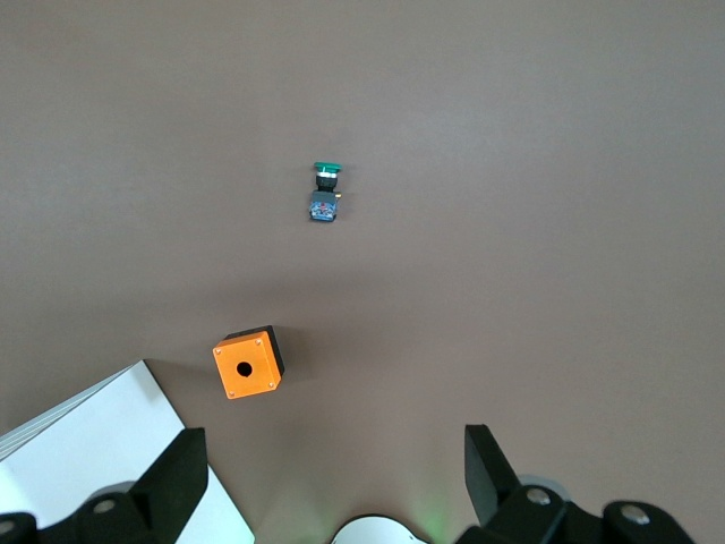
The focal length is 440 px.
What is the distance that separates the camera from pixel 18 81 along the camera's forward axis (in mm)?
607

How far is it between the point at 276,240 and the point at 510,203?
0.338m

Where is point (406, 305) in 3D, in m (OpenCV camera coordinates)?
(0.061, 0.047, 0.649)

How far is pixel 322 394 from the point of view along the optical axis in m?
0.678

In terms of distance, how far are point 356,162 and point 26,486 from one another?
20.21 inches

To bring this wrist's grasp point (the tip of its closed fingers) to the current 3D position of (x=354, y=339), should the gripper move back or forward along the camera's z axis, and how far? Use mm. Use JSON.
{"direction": "forward", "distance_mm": 497}

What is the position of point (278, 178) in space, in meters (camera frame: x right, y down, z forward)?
(-0.123, -0.135, 0.622)

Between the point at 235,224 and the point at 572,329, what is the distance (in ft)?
1.707

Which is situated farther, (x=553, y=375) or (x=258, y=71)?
(x=553, y=375)

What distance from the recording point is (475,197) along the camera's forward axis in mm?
619

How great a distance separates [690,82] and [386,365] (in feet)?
1.877

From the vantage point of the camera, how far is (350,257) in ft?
2.096

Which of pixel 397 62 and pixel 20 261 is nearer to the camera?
pixel 397 62

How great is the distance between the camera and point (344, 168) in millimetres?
617

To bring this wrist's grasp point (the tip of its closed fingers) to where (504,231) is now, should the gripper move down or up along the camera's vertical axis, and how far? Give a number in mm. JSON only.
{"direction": "up", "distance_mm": 120}

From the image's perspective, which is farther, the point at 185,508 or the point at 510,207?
the point at 510,207

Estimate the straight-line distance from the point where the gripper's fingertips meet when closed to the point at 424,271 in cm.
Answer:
49.0

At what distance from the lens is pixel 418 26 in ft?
1.905

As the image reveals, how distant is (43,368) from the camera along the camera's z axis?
68.1cm

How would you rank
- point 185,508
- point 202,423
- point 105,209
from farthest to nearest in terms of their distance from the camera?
point 202,423 → point 105,209 → point 185,508

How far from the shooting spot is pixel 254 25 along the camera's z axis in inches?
23.06

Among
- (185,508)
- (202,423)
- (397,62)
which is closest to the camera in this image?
(185,508)

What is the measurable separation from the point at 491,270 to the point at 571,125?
0.226 meters

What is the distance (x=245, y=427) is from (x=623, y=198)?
659mm

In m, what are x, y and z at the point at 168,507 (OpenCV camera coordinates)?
(-0.055, 0.065, 0.120)

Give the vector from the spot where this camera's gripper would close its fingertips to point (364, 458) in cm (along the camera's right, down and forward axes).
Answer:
(0.9, 23.4, 53.1)

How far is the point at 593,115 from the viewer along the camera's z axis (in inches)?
23.42
